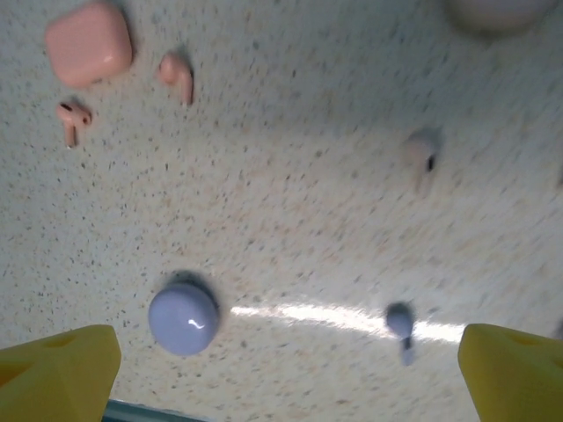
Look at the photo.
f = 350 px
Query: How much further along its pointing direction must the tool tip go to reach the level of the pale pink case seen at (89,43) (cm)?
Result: 17.1
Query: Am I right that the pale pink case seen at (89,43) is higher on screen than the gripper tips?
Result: yes
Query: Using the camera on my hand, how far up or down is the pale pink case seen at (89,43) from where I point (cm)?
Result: up 7.4
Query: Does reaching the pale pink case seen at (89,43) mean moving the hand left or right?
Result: left
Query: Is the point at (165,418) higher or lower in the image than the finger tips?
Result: lower
